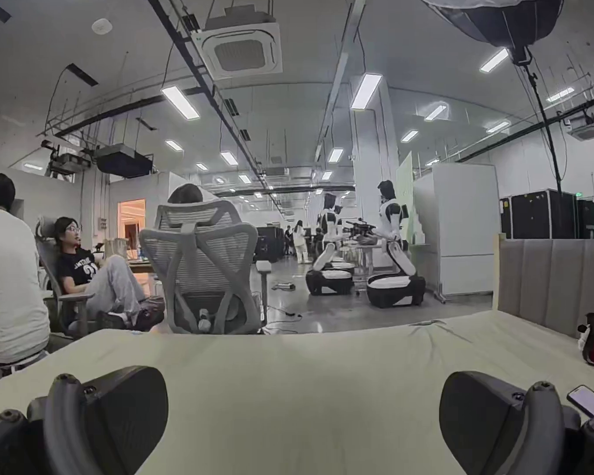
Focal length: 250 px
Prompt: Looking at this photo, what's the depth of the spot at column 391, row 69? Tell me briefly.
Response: Maybe 485 cm.

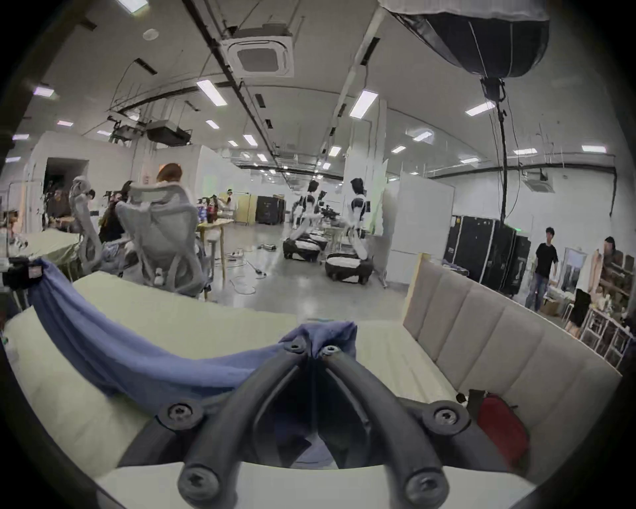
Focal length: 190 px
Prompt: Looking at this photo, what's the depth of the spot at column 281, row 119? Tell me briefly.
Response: Maybe 580 cm.

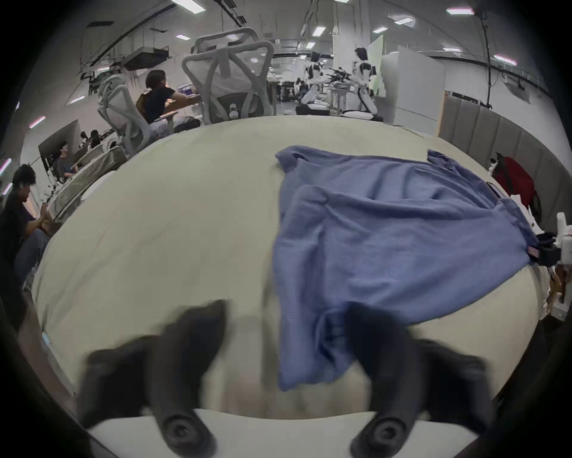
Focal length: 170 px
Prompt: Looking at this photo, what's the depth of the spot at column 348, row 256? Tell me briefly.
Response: Maybe 15 cm.

